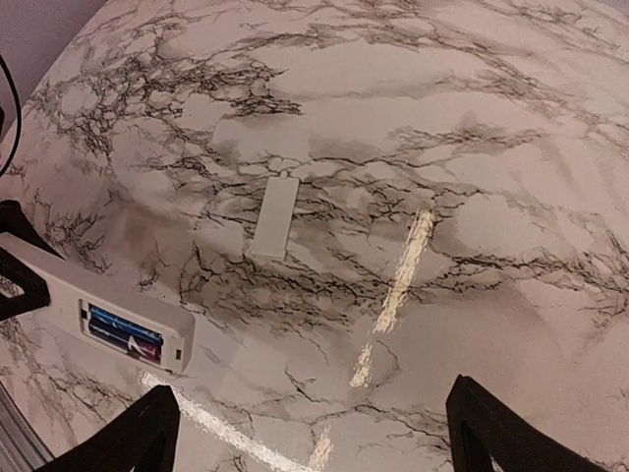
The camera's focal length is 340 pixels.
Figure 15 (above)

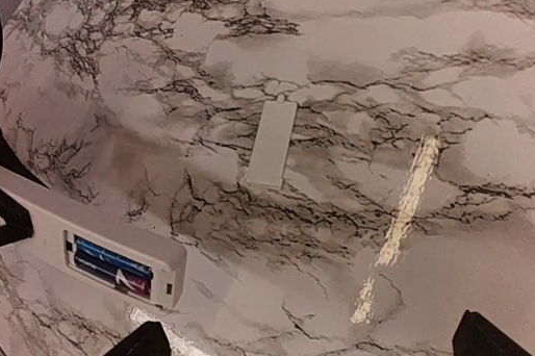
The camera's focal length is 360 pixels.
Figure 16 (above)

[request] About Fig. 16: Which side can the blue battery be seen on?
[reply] left
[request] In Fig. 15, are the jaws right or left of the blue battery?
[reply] right
